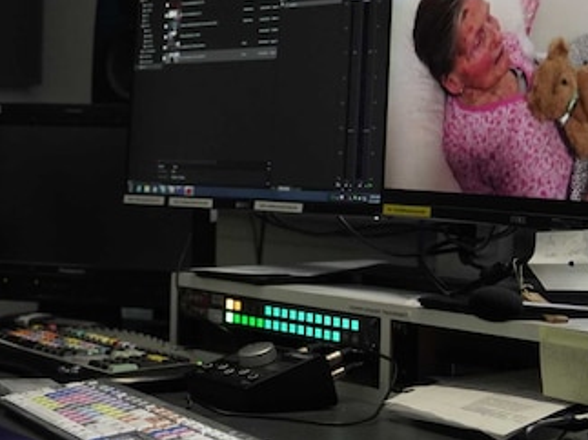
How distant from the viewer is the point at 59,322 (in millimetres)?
1965

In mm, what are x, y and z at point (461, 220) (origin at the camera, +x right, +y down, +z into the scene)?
(204, 0, 1603)

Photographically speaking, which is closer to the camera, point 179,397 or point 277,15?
point 179,397

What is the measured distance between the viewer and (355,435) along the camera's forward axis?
1.37 metres

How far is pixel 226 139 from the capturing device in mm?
1899

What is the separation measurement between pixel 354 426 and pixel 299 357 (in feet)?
0.39

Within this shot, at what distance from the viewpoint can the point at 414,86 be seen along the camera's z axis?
167 centimetres

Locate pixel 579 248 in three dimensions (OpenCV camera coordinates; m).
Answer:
(0.35, 0.03, 1.61)

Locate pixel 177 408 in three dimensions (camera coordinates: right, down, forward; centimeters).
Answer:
(-12, 20, 134)

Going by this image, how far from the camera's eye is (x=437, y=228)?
1801 millimetres

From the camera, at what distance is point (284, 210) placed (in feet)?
6.02

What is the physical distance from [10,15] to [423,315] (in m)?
2.06

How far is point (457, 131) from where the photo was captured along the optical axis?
1.62 m

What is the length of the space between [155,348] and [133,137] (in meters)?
0.43

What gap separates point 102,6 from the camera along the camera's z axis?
98.0 inches

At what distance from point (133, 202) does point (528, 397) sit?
0.82 metres

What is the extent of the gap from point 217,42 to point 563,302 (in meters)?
0.69

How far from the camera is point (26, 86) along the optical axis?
11.1 feet

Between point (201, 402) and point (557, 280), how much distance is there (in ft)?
1.51
